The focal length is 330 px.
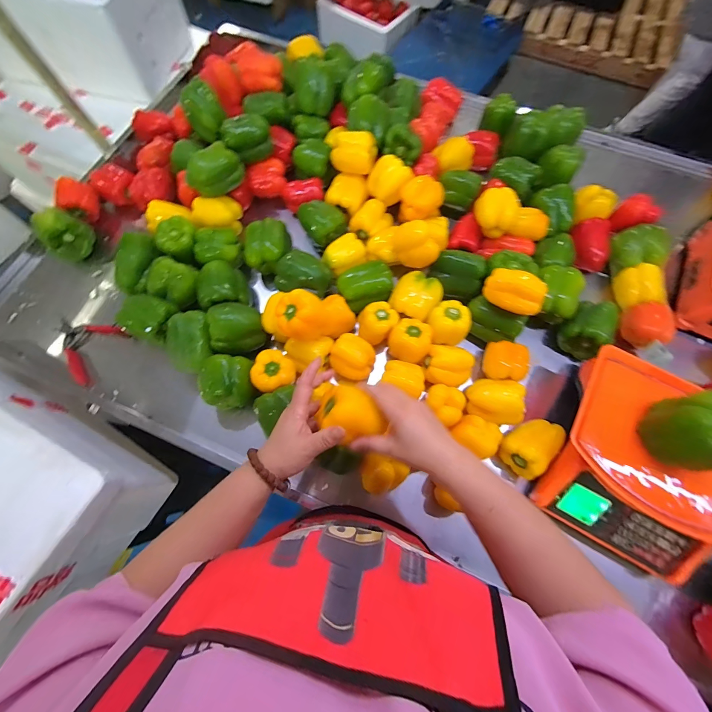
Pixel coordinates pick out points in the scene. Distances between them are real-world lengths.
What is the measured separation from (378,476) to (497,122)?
0.86 metres

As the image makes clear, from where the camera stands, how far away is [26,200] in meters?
1.39

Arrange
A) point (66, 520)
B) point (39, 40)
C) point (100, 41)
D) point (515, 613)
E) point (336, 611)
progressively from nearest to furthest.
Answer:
point (336, 611), point (515, 613), point (66, 520), point (39, 40), point (100, 41)

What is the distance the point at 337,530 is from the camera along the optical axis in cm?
31.0

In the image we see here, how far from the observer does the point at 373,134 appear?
710 millimetres

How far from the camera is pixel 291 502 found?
2.366ft

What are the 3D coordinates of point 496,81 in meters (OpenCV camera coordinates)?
(0.926, -1.809, 2.166)

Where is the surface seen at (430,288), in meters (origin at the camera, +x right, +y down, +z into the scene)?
(0.144, -0.129, 0.630)

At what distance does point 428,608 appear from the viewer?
9.20 inches

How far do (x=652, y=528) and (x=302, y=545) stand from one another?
1.884ft

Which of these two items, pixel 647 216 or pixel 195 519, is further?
pixel 647 216

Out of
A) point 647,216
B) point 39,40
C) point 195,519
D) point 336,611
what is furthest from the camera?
point 39,40

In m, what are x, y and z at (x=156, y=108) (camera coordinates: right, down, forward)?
(-0.532, -0.661, 0.877)

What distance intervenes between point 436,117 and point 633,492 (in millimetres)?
879

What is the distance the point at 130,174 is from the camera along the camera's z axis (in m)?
0.77

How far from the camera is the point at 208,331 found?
1.958 feet

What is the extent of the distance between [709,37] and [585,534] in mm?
2435

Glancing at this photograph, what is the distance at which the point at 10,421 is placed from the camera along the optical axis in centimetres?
53.5

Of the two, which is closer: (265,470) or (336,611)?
(336,611)

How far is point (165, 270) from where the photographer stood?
0.64 metres

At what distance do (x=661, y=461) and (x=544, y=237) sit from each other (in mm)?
479

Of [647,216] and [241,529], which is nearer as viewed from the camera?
[241,529]

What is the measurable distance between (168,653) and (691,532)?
0.71 m
